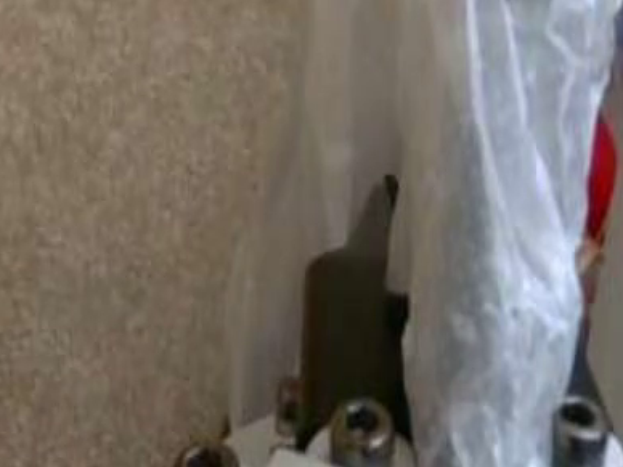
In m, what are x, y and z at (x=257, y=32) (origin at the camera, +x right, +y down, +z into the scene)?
(-0.029, -0.083, 0.436)

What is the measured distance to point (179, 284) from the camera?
386 mm

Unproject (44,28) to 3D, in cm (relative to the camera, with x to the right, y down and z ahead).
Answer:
(-13.8, -8.0, 41.2)

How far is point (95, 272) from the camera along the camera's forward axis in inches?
14.95

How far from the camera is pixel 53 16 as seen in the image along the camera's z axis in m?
0.415

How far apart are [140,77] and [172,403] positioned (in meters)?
0.132

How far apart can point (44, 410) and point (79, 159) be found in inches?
3.76

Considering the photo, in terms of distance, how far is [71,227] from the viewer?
15.12 inches

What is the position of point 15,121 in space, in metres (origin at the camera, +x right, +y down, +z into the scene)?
(-0.147, -0.042, 0.394)

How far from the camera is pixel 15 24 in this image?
1.342 feet

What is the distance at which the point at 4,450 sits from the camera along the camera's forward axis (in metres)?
0.349

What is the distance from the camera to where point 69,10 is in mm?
418

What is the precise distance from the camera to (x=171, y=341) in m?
0.377

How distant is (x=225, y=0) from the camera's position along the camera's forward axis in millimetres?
438
